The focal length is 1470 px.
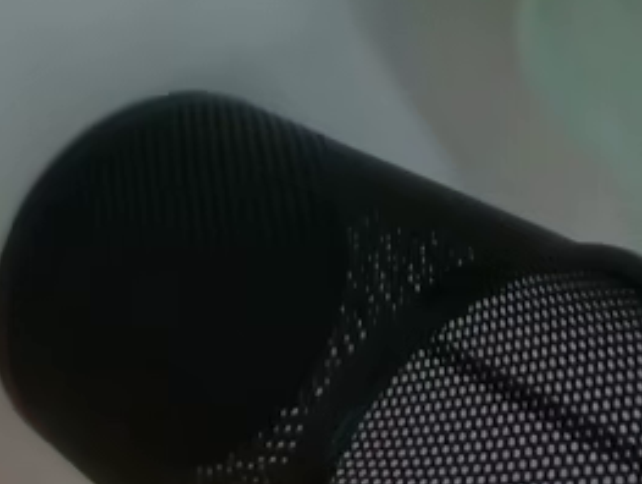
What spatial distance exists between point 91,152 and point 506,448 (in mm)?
92

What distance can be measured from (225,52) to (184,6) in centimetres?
1.4

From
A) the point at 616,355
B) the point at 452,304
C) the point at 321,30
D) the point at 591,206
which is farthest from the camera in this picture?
the point at 591,206

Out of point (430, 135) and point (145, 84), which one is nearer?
point (145, 84)

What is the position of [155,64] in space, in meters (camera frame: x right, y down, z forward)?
(-0.031, -0.033, 0.280)

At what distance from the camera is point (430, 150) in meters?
0.33

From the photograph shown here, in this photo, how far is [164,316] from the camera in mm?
236

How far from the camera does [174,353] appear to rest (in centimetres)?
23.1

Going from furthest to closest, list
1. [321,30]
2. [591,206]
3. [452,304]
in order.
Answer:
[591,206]
[321,30]
[452,304]

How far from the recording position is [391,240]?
0.22 meters

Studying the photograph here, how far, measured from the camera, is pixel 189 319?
0.23 m

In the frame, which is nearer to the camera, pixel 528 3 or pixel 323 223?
pixel 323 223

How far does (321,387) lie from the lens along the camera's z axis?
20.2 centimetres

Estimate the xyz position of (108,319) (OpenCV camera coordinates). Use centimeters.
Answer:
(-3.6, 1.3, 24.7)

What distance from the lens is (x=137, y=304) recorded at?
0.24 meters

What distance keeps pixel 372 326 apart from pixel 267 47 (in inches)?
4.09

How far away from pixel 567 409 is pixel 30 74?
0.366ft

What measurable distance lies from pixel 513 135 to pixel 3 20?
0.13m

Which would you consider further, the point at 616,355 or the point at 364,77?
the point at 364,77

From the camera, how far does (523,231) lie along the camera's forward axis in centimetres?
22.1

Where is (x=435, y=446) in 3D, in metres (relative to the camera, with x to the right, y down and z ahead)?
(0.021, 0.037, 0.272)

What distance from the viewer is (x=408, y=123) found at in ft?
1.05

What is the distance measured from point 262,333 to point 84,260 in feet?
0.17
